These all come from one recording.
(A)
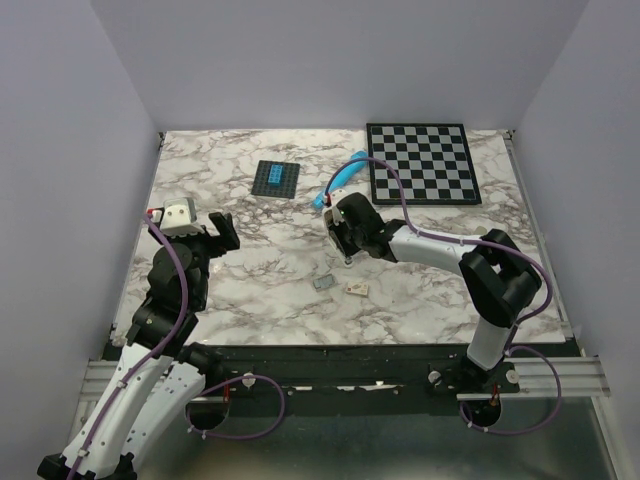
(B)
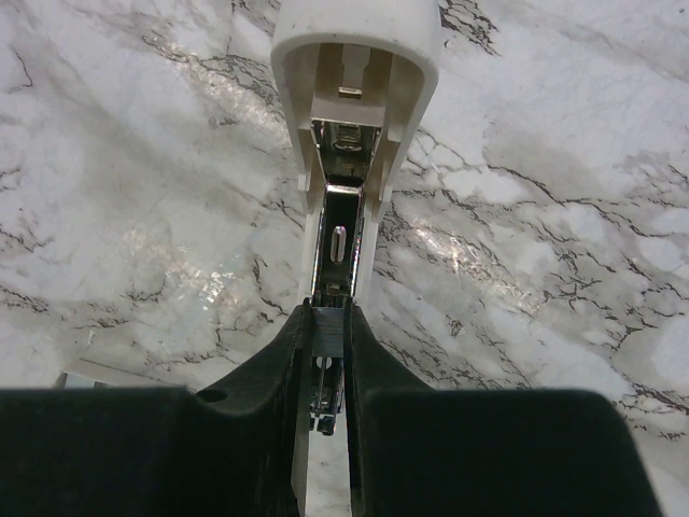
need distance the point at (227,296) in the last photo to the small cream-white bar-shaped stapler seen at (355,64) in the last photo 13.4 cm
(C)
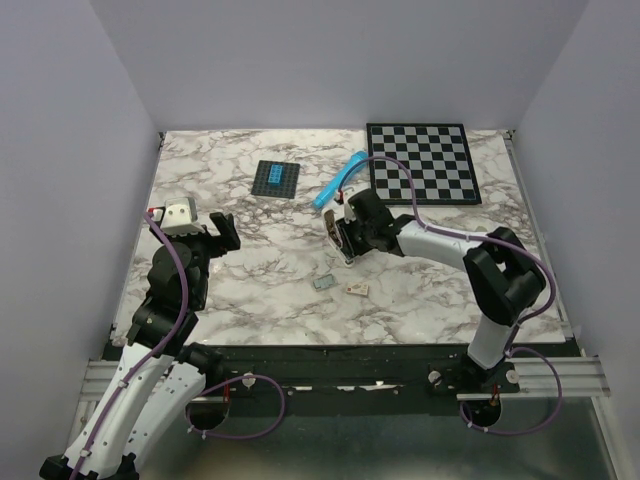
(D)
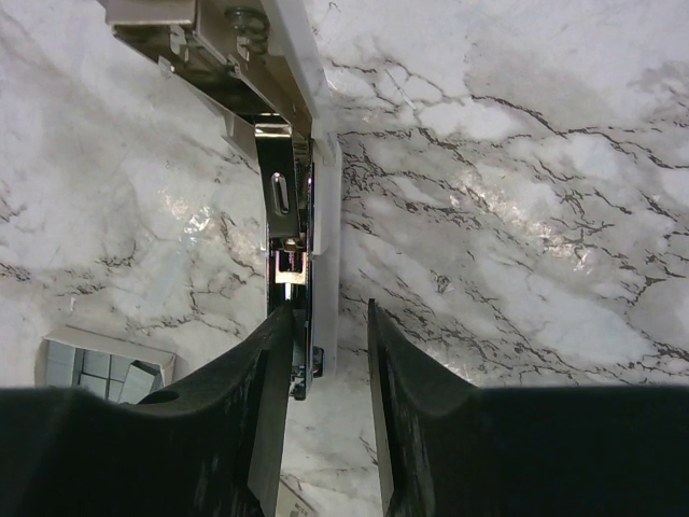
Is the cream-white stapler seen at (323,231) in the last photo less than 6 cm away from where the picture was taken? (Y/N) N
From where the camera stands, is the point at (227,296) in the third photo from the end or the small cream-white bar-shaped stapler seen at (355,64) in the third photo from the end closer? the small cream-white bar-shaped stapler seen at (355,64) in the third photo from the end
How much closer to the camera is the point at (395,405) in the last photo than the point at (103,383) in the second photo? 11.0 cm
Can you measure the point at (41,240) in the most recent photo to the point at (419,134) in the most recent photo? 16.8 cm
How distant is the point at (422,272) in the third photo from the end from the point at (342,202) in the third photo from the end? 6.5 cm
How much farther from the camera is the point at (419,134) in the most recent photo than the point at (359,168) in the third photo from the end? 4.4 cm
